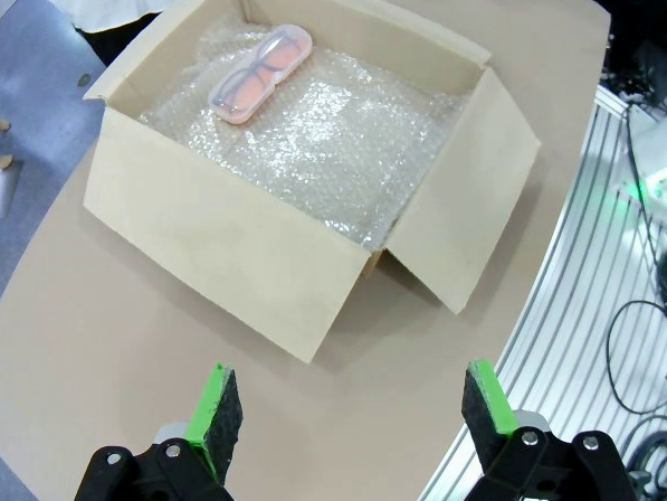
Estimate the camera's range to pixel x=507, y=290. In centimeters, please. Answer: Roughly 43.5 cm
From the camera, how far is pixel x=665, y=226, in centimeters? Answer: Roughly 61.5 cm
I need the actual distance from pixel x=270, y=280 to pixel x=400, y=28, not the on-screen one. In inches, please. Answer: Roughly 12.7 in
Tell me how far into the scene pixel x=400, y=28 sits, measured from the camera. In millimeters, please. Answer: Roughly 422 mm
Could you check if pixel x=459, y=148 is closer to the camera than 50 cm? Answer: Yes
